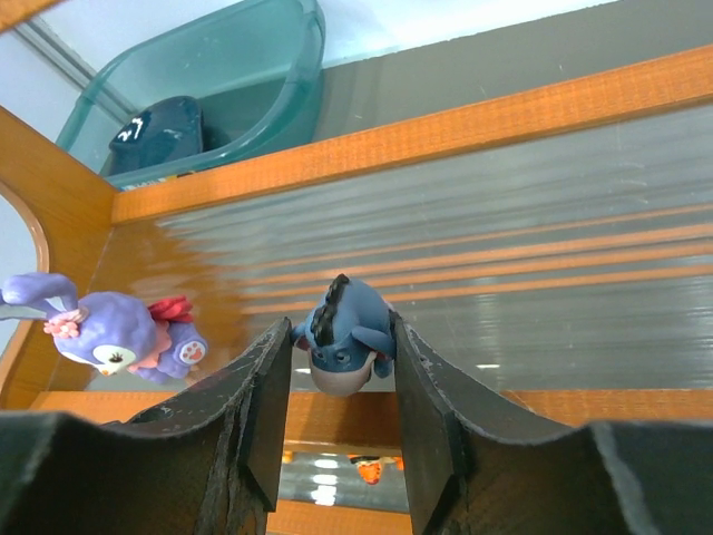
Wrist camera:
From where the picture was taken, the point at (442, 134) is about 19.2 centimeters away.
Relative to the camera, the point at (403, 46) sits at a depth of 50.6 centimeters.
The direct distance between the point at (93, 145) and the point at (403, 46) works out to 43.8 centimeters.
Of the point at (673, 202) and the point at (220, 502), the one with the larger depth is the point at (673, 202).
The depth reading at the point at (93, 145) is 59.6 centimeters.
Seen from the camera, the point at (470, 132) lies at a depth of 18.7 centimeters.
